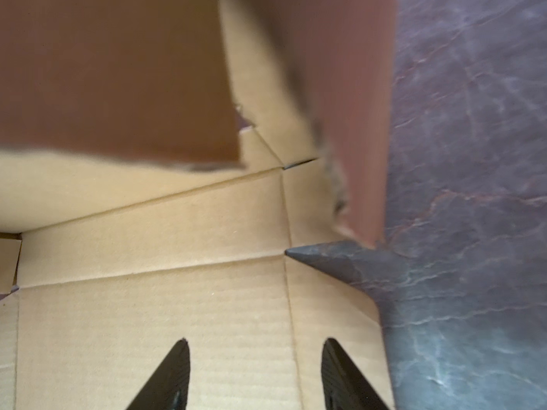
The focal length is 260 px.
measured depth of point (354, 407) (cm): 7
point (196, 243) depth from viewpoint (cm): 17
lens-to-point (511, 252) distance (cm): 13
